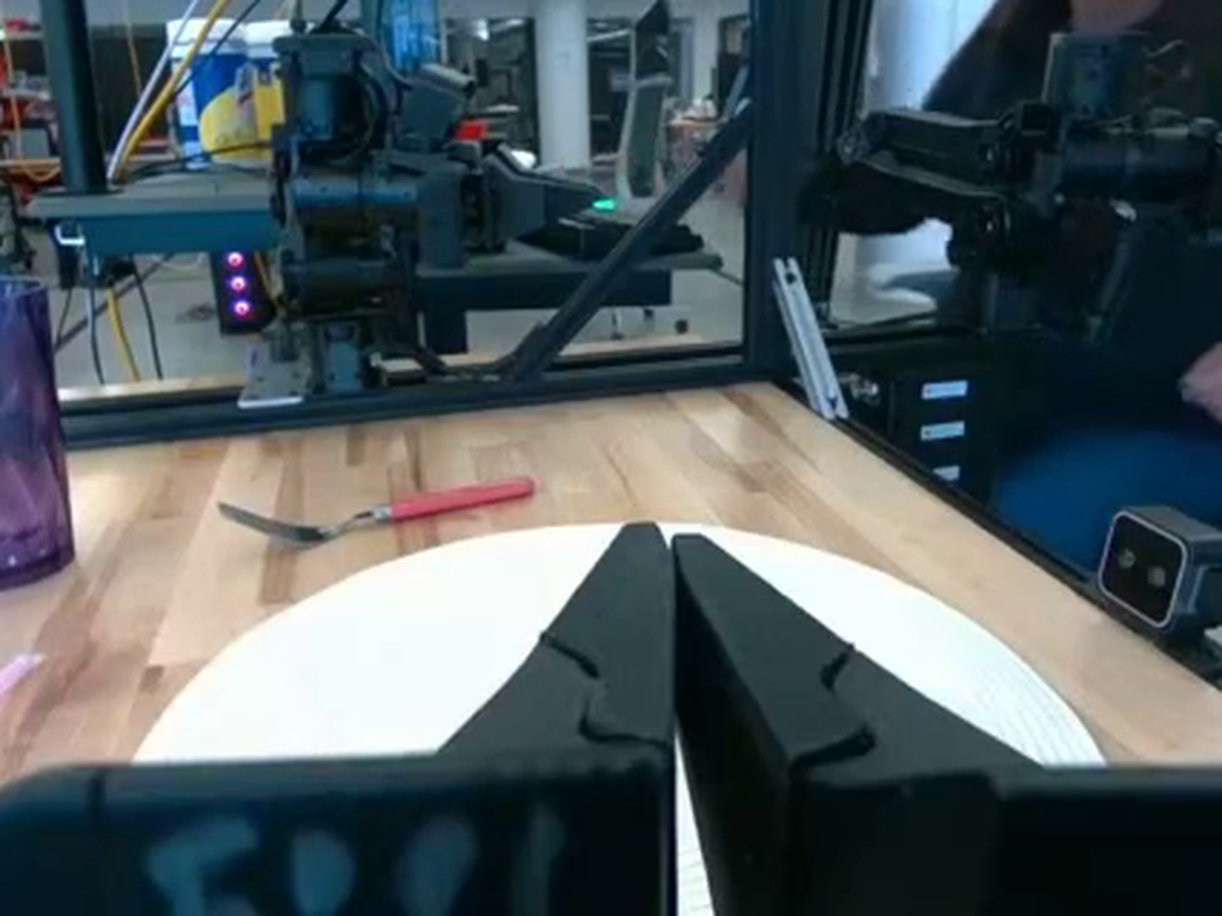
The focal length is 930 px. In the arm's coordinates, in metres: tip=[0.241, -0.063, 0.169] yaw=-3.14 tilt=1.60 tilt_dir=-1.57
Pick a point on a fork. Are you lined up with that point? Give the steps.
Fork: at (379, 513)
Going straight down, the gripper lands: below the image
Error right in the image ≈ -0.120 m
Error up in the image ≈ 0.320 m
Image right, in the arm's axes = (cos(yaw), sin(yaw)) = (cos(-3.14), sin(-3.14)) = (-1.000, -0.002)
Image up, in the arm's axes = (-sin(yaw), cos(yaw)) = (0.002, -1.000)
Move = error right × image right + error up × image up = -0.120 × (-1.000, -0.002) + 0.320 × (0.002, -1.000) = (0.121, -0.320) m
Target = tip + move = (0.241, -0.063) + (0.121, -0.320) = (0.362, -0.383) m
Length of the move = √(0.121² + (-0.320)²) = 0.342 m
Lined up (within 0.02 m)? 0.342 ≥ 0.02, so no
